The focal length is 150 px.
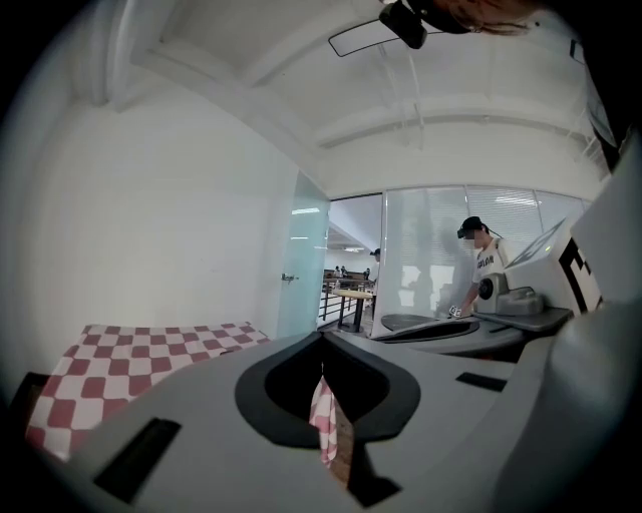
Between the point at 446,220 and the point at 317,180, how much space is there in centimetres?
212.7

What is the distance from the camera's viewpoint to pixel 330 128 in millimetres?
2140

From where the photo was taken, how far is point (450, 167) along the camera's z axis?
4.959 ft

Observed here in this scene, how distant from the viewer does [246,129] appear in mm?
1193

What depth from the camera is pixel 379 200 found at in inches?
88.20

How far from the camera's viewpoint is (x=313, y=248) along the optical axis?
2141 millimetres

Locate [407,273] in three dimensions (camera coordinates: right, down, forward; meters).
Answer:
(1.075, 0.192, 1.734)

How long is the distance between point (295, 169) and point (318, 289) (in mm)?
1723

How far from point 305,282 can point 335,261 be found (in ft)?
5.014

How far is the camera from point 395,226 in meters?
1.871

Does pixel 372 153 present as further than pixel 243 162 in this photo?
Yes

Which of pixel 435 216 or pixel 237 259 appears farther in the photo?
pixel 435 216

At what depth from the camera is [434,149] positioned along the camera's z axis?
1.626 m

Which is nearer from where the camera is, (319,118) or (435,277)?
(435,277)

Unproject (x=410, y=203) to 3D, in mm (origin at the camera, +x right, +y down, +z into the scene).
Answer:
(1196, -723, 1798)

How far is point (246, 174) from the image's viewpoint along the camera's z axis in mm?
1285

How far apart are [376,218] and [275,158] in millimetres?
1816

